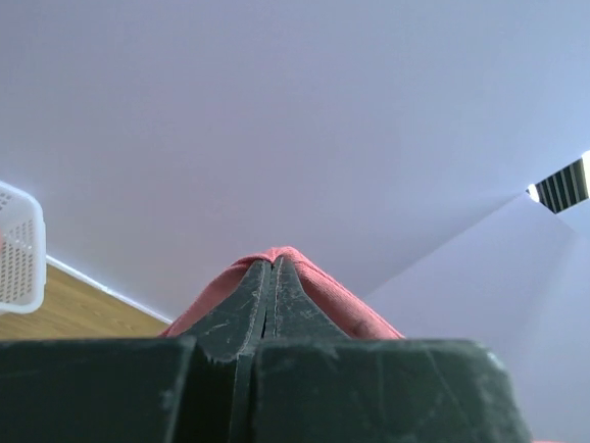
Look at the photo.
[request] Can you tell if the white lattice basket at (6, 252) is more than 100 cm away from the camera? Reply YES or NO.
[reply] NO.
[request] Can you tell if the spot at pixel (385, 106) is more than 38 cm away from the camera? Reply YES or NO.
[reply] YES.
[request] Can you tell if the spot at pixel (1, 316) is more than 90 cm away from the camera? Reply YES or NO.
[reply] NO.
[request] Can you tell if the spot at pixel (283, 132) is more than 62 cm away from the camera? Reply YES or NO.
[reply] YES.
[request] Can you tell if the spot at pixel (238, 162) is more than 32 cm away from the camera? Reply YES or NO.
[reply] YES.
